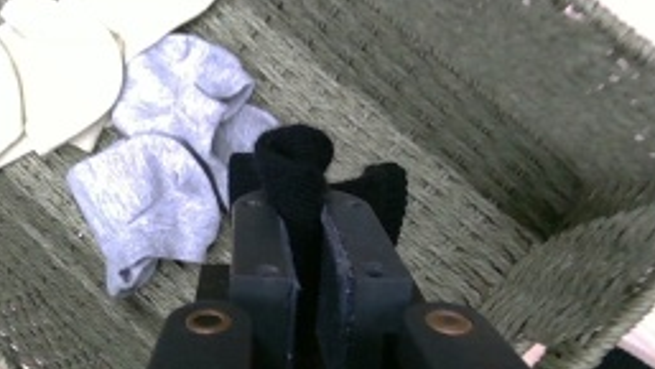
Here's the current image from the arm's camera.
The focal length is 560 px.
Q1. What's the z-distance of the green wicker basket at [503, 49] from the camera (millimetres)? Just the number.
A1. 248

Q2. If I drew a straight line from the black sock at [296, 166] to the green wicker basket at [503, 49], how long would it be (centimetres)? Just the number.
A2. 17.4

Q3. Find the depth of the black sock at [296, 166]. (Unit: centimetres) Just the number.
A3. 10.2

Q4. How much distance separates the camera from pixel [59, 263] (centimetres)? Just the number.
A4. 30.2

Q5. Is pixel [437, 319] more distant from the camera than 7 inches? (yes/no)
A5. no

